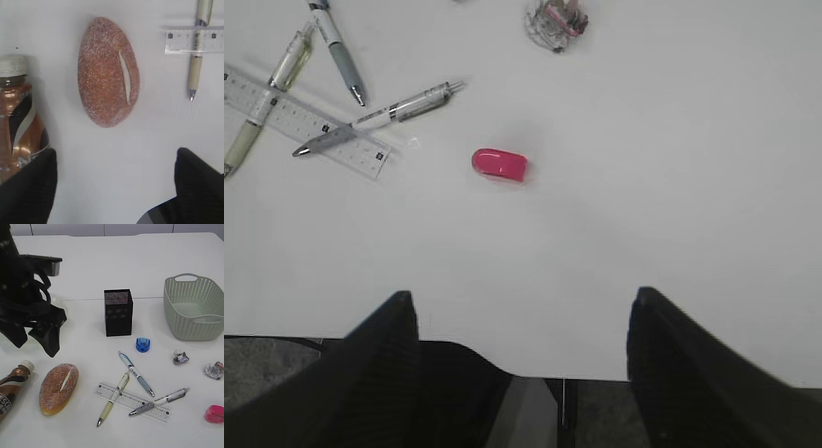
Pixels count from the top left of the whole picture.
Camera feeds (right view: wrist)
Distance from the claw tips to the pink sharpener @ (500, 163) is estimated at 0.210 metres.
